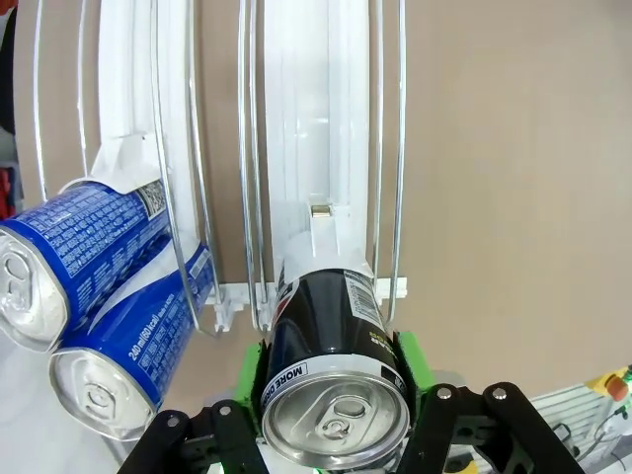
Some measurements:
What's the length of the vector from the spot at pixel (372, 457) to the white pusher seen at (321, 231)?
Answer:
12.4 cm.
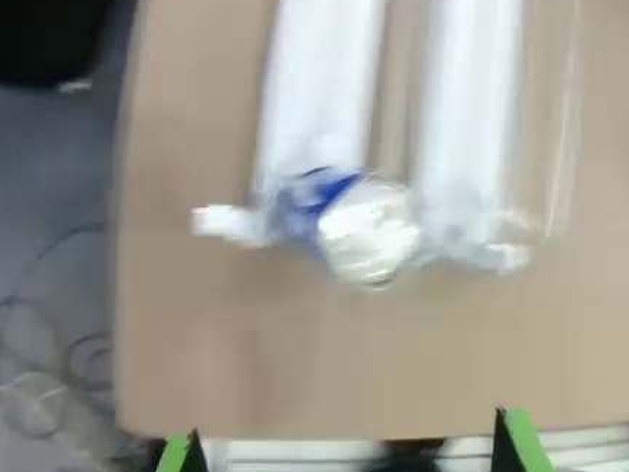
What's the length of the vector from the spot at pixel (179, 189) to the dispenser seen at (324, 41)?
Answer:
13.9 cm.
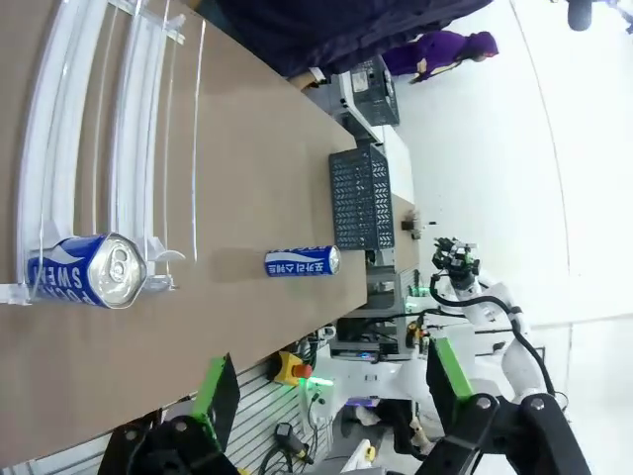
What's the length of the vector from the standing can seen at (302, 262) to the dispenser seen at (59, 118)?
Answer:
45.1 cm.
